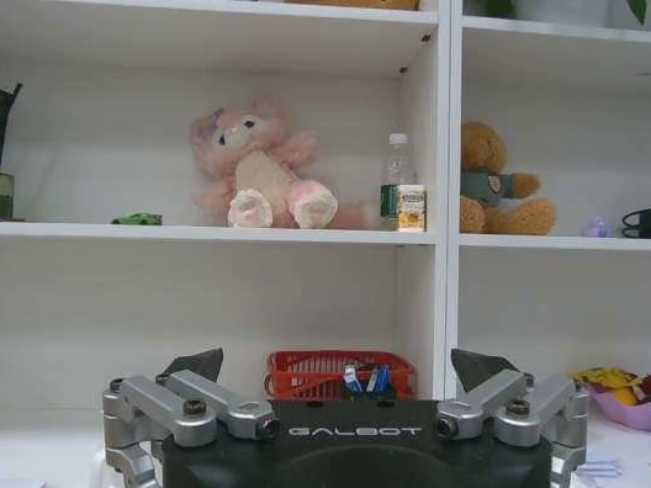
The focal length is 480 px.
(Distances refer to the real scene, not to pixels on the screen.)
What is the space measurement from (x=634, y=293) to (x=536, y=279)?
0.740ft

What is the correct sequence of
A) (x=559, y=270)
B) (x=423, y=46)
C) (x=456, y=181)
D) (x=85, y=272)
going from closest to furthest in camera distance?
(x=456, y=181), (x=423, y=46), (x=85, y=272), (x=559, y=270)

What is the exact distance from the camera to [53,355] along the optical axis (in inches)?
35.68

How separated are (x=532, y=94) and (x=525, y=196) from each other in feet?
0.807

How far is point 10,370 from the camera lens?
897 millimetres

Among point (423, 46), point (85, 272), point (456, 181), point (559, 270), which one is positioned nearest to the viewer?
point (456, 181)

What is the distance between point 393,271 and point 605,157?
529mm

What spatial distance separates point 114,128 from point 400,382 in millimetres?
714

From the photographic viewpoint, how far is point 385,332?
3.219 ft

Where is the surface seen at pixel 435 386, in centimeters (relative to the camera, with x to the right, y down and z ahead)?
(17.1, 22.1, 75.0)

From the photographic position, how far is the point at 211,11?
28.25 inches

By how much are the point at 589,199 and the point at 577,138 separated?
0.434 ft

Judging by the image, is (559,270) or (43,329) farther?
(559,270)

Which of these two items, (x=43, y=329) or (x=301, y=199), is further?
(x=43, y=329)

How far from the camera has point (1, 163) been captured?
904 millimetres

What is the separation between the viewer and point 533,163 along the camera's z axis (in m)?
1.028

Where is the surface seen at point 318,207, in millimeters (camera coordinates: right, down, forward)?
(-11, -58, 768)

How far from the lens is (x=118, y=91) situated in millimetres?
930

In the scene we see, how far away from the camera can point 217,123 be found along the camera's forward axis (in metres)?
0.879

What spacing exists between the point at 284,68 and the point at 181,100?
0.211m

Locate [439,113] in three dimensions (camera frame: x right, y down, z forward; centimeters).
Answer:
(17.8, -20.3, 75.9)

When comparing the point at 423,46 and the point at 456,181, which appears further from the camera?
the point at 423,46

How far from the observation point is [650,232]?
0.939 m
